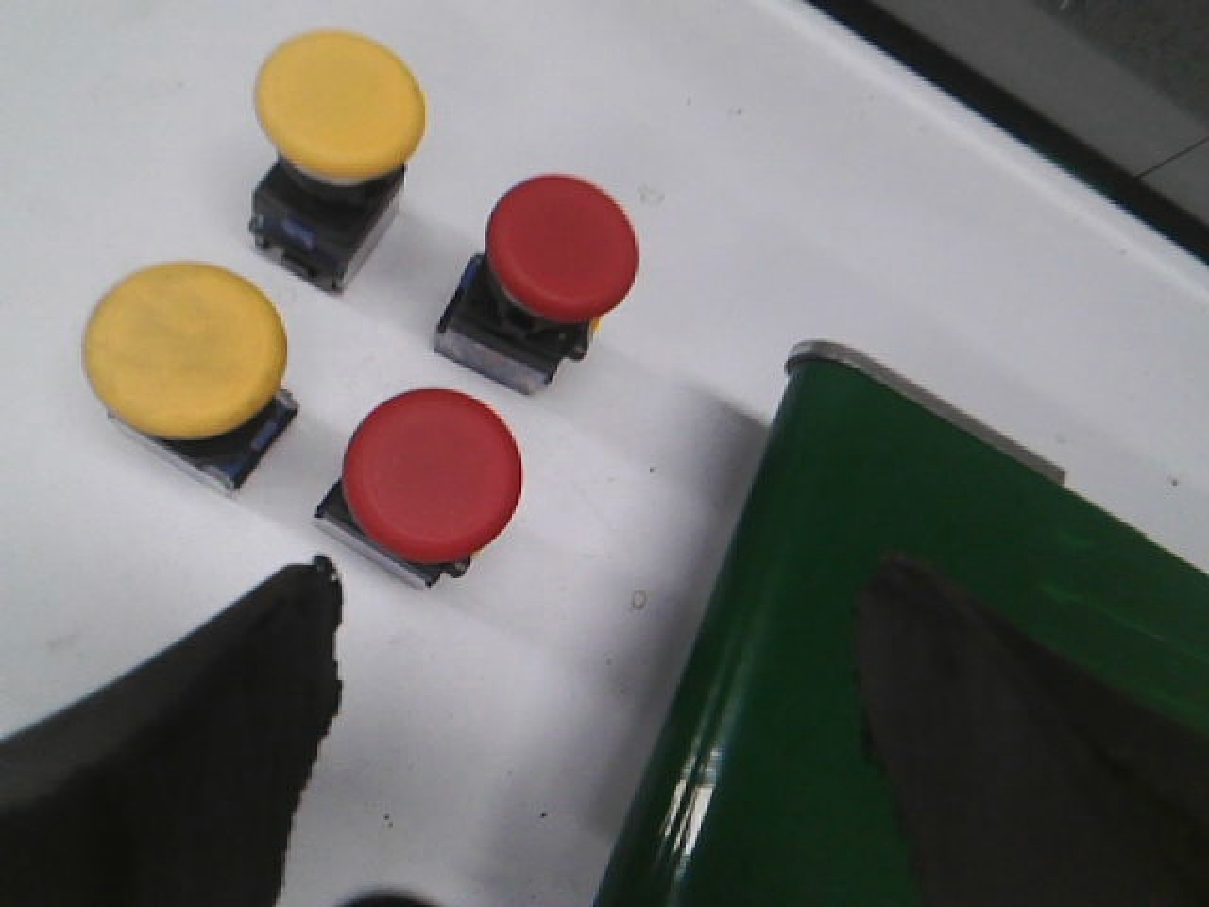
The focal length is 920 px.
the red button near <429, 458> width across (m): 0.037
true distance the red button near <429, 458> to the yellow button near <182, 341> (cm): 5.5
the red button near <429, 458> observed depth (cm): 19.9
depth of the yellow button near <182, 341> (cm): 18.9
